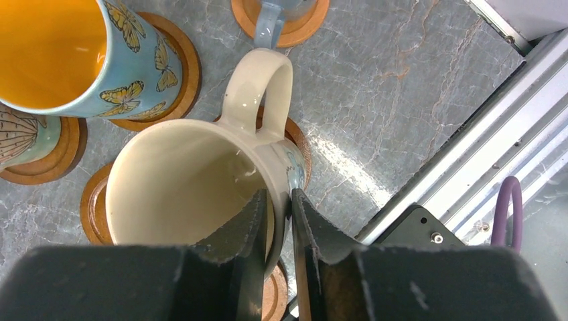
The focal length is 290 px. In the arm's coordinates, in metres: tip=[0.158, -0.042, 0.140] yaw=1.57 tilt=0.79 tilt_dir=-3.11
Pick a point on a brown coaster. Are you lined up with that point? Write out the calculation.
Brown coaster: pixel (34, 173)
Spot straight below the gripper: (280, 194)
Gap right in the image ≈ -0.248 m
Gap up in the image ≈ -0.006 m (measured parallel to the ground, though from here the point appears above the landing spot)
Image right, in the arm's axes = (cos(yaw), sin(yaw)) = (cos(1.57), sin(1.57)) = (0.001, 1.000)
Image up, in the arm's axes = (-sin(yaw), cos(yaw)) = (-1.000, 0.001)
Move = gap right × image right + gap up × image up = -0.248 × (0.001, 1.000) + (-0.006) × (-1.000, 0.001) = (0.006, -0.248) m
New position = tip + move = (0.158, -0.042) + (0.006, -0.248) = (0.164, -0.290) m
Length of the move = √(0.006² + (-0.248)²) = 0.248 m
Lined up (within 0.02 m)? 0.248 ≥ 0.02, so no
